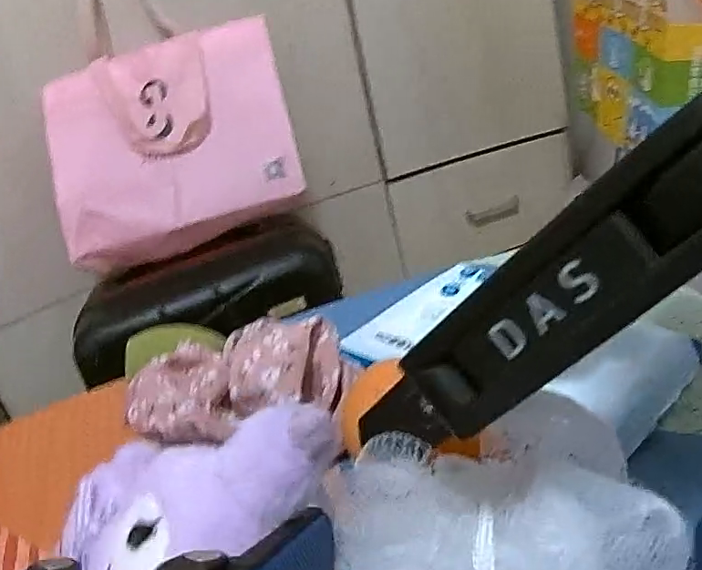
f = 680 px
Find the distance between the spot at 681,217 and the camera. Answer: Close to 8.4 cm.
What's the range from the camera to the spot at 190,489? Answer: Depth: 16.0 cm.
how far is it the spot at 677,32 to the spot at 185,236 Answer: Somewhere around 63.1 cm.
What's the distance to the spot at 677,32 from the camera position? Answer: The spot at 677,32 sits about 64.9 cm away.
